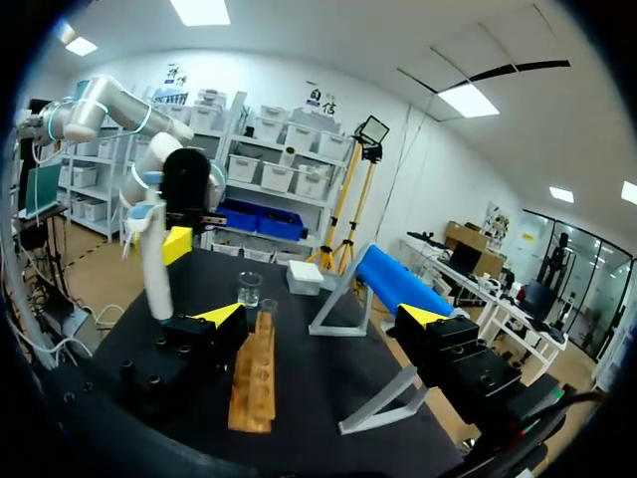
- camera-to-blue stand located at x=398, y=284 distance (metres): 0.33
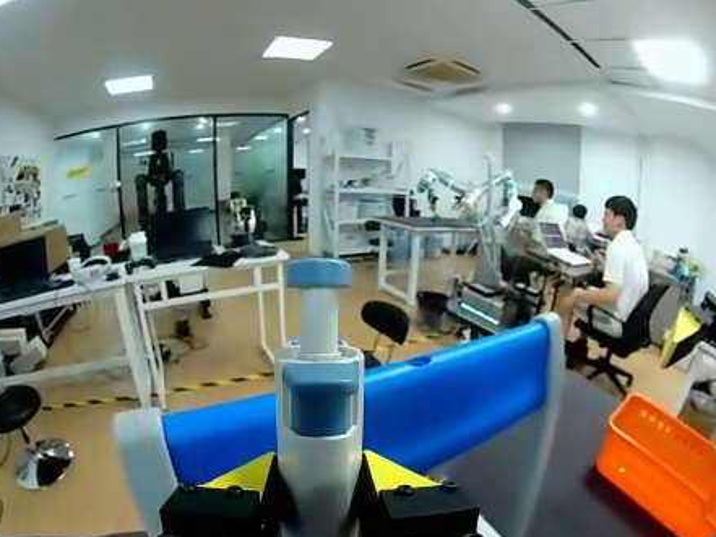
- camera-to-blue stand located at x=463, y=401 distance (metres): 0.19
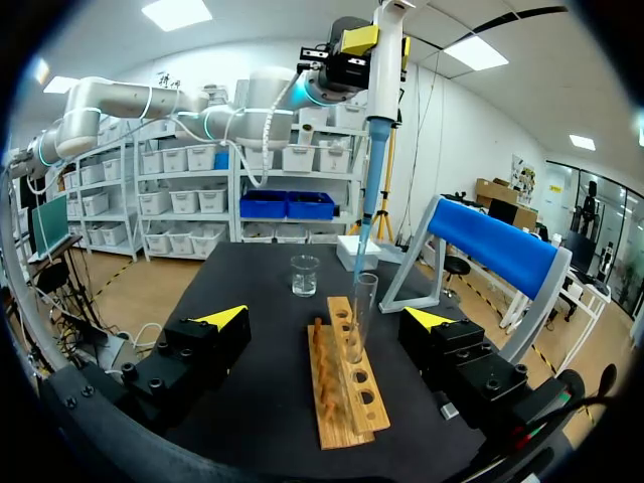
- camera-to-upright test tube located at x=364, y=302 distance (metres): 0.20
